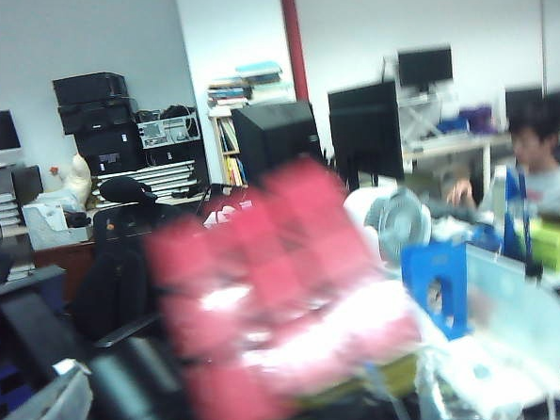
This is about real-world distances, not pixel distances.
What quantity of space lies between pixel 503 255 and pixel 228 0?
2887 millimetres

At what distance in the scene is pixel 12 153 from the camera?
11.221ft

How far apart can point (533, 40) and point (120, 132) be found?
145.60 inches

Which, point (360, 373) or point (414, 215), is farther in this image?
point (414, 215)

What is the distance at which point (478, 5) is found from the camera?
12.127ft

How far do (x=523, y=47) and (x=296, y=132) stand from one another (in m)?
3.476

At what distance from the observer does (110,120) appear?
10.975 ft

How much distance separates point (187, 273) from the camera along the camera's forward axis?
0.123 meters

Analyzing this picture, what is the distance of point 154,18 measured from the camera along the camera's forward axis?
3.339m

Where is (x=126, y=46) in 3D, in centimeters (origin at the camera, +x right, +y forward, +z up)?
(-118.8, 336.1, 126.7)

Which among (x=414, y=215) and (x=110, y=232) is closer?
(x=414, y=215)

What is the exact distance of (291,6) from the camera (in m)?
3.408

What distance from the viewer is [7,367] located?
1.254 ft

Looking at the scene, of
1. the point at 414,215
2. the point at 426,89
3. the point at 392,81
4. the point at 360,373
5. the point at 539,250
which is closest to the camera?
the point at 360,373

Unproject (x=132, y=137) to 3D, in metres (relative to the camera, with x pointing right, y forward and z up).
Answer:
(-1.155, 3.391, 0.564)

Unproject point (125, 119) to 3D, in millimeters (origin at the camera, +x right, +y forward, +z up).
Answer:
(-1191, 3351, 702)

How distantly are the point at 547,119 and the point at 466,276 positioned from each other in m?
1.263

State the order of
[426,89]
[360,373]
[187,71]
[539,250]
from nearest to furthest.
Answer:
[360,373]
[539,250]
[187,71]
[426,89]

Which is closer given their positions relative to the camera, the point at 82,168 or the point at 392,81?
the point at 392,81

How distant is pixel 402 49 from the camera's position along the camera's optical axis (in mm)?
3675

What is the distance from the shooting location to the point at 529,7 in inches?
148.37

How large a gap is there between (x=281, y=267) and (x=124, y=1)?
12.293ft

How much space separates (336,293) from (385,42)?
391.8 centimetres
